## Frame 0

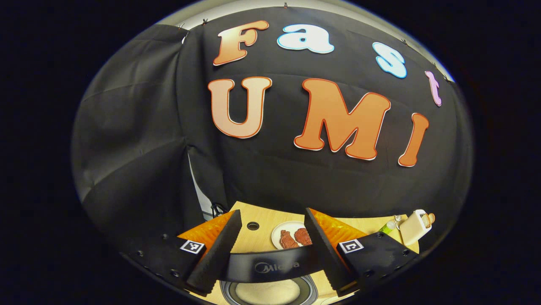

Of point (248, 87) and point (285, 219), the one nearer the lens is point (248, 87).
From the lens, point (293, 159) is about 564mm away.
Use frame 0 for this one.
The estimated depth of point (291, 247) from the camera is 402mm.
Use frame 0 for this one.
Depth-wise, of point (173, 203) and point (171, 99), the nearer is point (171, 99).
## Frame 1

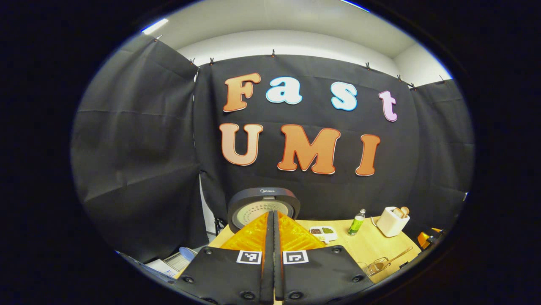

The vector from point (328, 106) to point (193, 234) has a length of 1532mm.
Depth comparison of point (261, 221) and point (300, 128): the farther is point (300, 128).
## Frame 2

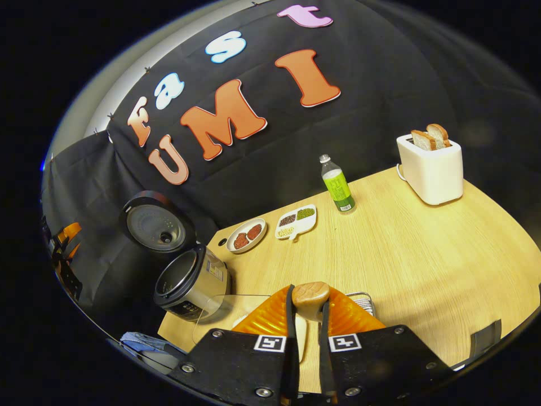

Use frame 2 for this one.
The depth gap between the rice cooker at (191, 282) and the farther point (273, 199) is 502mm.
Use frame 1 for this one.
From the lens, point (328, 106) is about 745mm away.
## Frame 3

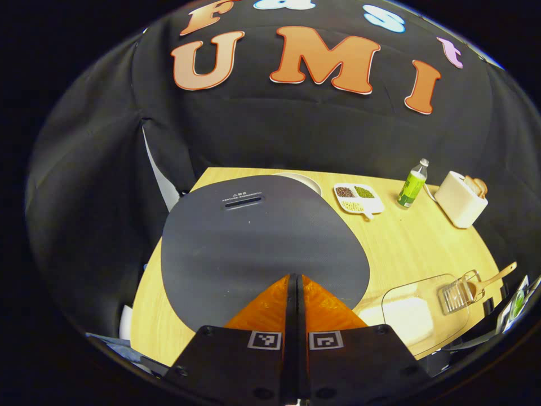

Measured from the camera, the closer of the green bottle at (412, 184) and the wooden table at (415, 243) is the wooden table.
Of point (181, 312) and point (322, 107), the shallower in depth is point (181, 312).
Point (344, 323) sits 72mm from the camera.
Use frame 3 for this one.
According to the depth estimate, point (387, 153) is 603mm from the camera.
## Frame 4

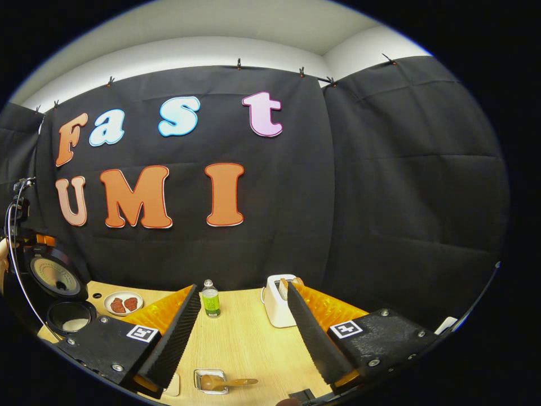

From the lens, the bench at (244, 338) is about 444mm away.
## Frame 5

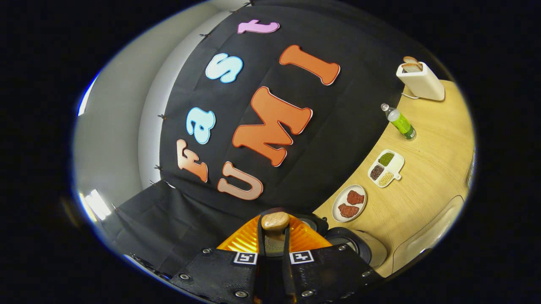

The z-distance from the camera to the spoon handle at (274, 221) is 108mm.
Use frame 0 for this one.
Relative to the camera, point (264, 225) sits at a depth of 529mm.
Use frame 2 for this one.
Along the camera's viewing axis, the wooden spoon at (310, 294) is 104mm out.
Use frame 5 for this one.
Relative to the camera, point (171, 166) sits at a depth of 944mm.
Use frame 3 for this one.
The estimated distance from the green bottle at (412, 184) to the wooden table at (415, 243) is 217mm.
